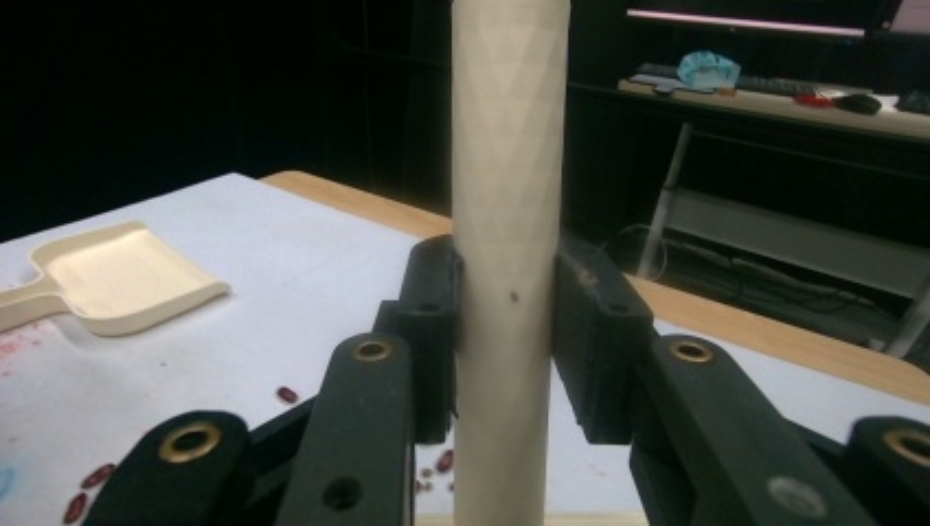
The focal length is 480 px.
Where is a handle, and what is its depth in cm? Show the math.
Location: (29, 301)
Endpoints: (23, 284), (34, 318)
Span in the image = √((34 − 23)² + (318 − 284)²) = 36 px
Actual span ≈ 2.9 cm
Distance from the camera = focal length × actual span ÷ span in the image = 480 × 2.9 ÷ 36 = 38.7 cm
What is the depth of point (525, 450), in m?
0.101
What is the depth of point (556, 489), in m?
0.272
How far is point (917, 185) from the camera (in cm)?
121.5
